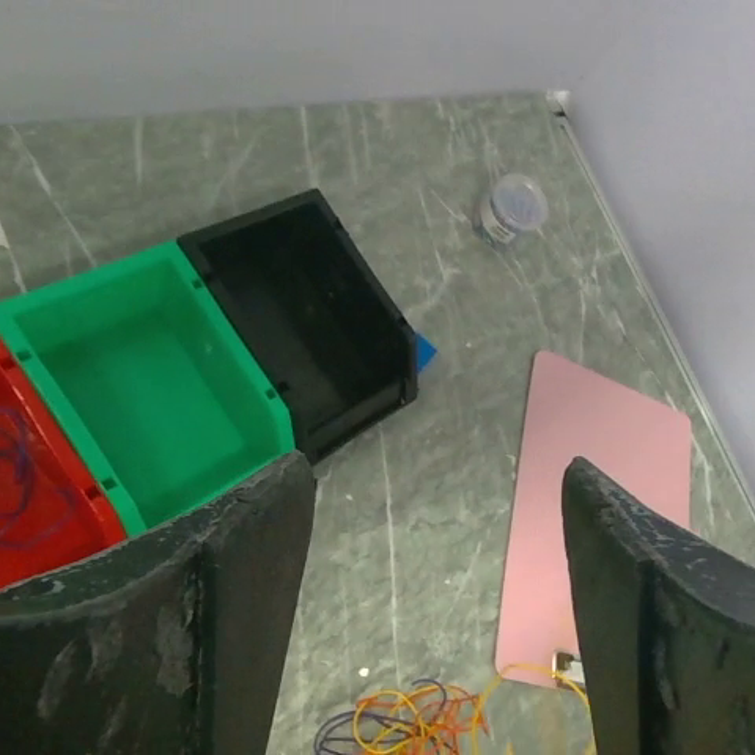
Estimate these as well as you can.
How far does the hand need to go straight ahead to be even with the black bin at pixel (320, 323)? 32 cm
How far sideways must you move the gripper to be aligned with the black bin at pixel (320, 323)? 12 cm left
